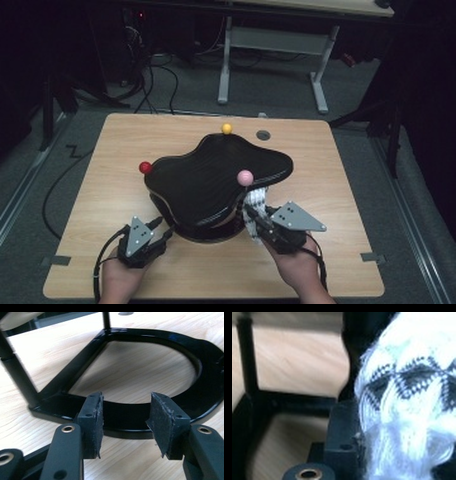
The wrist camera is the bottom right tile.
The spot at pixel (326, 390): how much farther than the spot at pixel (449, 411) in cm? Answer in JSON. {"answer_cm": 35.2}
Say how far the spot at pixel (326, 390) is from the spot at pixel (449, 411). [cm] Answer in JSON. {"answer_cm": 35.6}
Range to the spot at pixel (241, 441) in cm? Answer in JSON. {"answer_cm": 32.9}
Can you tell me which is farther away, the spot at pixel (313, 367) or the spot at pixel (246, 448)? Answer in JSON. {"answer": "spot at pixel (313, 367)"}
How far away from the viewer does the spot at pixel (400, 337) sit in cm? Answer in JSON. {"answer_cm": 7.9}
From the camera's point of view, is the spot at pixel (324, 393) more than 90 centimeters away? Answer in JSON. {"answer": false}
